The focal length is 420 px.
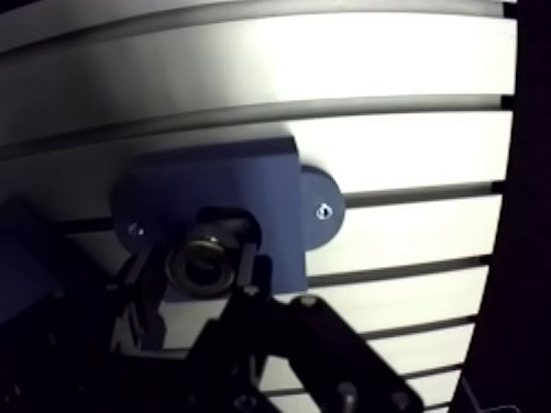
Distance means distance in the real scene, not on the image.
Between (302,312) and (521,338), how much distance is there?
1933 millimetres

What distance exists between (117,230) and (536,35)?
1329 millimetres

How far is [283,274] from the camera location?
0.205 metres

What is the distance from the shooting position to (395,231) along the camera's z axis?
22.7 cm

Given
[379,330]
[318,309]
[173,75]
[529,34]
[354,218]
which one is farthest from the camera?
[529,34]

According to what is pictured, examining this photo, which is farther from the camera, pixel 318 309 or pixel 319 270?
pixel 319 270

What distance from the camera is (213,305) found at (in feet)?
0.801

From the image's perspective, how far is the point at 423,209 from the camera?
0.222 m

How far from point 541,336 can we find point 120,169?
203.0 centimetres

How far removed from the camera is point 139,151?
200 mm

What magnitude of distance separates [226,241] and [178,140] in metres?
0.059

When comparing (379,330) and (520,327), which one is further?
(520,327)

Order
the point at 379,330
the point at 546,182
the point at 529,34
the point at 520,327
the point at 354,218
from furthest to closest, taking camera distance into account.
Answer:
the point at 520,327
the point at 546,182
the point at 529,34
the point at 379,330
the point at 354,218

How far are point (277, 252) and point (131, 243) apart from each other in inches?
3.03

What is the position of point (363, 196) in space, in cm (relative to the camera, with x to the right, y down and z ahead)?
(4.7, -0.6, 22.2)

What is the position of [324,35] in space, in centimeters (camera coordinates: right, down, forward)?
(2.2, -7.8, 18.0)

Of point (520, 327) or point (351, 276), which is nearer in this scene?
point (351, 276)

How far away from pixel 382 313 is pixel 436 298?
0.120ft

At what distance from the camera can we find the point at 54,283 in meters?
0.227

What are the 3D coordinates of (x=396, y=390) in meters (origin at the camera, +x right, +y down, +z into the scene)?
(0.029, 0.043, 0.090)

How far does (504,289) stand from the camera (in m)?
1.460

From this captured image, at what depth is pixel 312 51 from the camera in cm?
18.3

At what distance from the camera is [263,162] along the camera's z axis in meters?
0.180
